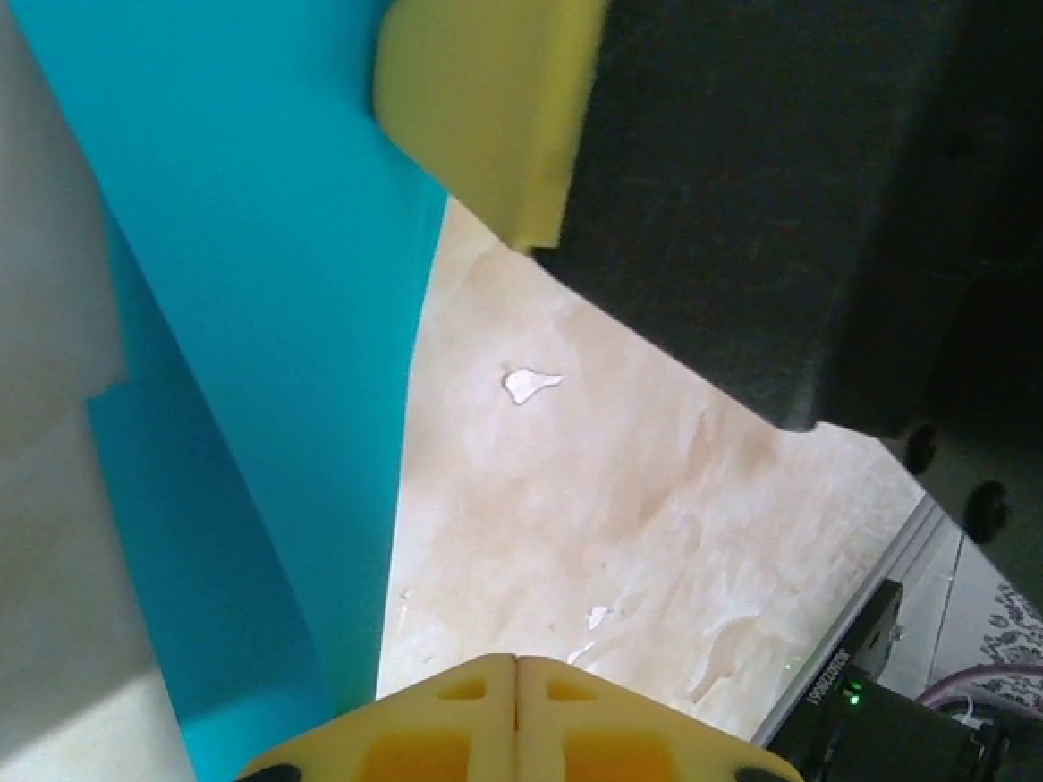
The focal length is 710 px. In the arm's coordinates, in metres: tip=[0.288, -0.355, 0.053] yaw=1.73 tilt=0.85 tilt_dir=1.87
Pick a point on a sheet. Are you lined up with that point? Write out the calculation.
Sheet: pixel (253, 269)
Going straight down, the gripper lands at: (368, 602)
Offset right in the image ≈ -0.012 m
Offset up in the image ≈ 0.054 m
Image right, in the arm's axes = (cos(yaw), sin(yaw)) = (cos(1.73), sin(1.73)) = (-0.159, 0.987)
Image up, in the arm's axes = (-sin(yaw), cos(yaw)) = (-0.987, -0.159)
Move = offset right · image right + offset up · image up = -0.012 · (-0.159, 0.987) + 0.054 · (-0.987, -0.159) = (-0.051, -0.020) m
New position = tip + move = (0.288, -0.355) + (-0.051, -0.020) = (0.237, -0.375) m
Distance to move = √((-0.051)² + (-0.020)²) = 0.055 m
Lined up (within 0.02 m)? 0.055 ≥ 0.02, so no
